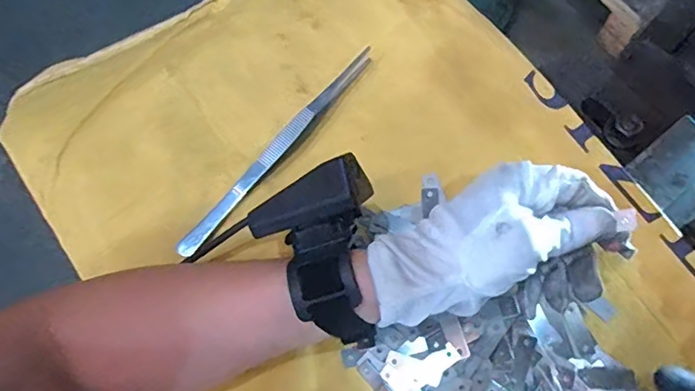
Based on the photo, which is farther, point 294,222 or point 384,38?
point 384,38

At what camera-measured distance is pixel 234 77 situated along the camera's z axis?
387 mm

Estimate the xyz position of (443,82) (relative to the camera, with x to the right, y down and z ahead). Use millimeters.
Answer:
(73, -83, 386)

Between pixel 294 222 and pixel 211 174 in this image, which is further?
pixel 211 174

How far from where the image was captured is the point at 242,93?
0.387m

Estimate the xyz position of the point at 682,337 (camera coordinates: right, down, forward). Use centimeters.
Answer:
(22.0, 9.3, 31.6)

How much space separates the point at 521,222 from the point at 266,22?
252 millimetres

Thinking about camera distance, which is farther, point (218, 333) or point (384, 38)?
point (384, 38)

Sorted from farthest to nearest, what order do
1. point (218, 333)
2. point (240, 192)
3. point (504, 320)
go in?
point (240, 192) > point (504, 320) > point (218, 333)

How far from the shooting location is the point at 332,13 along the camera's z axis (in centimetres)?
40.3

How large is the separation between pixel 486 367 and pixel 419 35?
24.5cm

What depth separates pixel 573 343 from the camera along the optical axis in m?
0.316

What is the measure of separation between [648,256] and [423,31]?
0.229 metres

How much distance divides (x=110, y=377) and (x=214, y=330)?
0.058m

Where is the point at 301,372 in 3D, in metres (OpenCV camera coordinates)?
(-0.028, 0.111, 0.322)

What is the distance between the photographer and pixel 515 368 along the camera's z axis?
302mm

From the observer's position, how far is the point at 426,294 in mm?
256

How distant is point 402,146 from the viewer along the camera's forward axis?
0.376 meters

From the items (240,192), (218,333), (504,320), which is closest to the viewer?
(218,333)

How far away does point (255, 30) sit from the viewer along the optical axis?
401 mm

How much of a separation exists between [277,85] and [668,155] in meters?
0.282

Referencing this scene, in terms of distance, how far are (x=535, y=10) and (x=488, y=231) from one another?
1.158 metres

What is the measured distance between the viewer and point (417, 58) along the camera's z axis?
393 millimetres
